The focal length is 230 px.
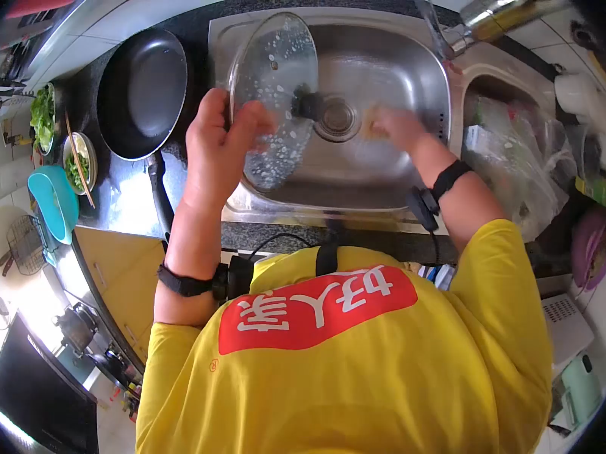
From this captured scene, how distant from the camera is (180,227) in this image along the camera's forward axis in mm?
212

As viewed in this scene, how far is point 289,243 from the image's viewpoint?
44.1 cm

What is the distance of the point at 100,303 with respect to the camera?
757 millimetres

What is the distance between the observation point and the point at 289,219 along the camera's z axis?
42.0 cm

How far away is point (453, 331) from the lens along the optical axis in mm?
141

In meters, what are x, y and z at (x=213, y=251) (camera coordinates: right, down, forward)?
(-0.091, 0.025, 0.226)

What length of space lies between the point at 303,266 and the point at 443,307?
0.196 m

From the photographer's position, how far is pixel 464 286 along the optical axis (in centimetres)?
18.9

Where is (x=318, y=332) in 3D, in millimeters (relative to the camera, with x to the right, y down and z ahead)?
(15, 96, 197)

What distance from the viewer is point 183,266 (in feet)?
0.730

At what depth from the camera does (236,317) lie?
8.36 inches

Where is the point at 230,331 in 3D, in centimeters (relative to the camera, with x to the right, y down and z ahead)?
(-6.8, 10.0, 19.9)

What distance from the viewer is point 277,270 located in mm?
330
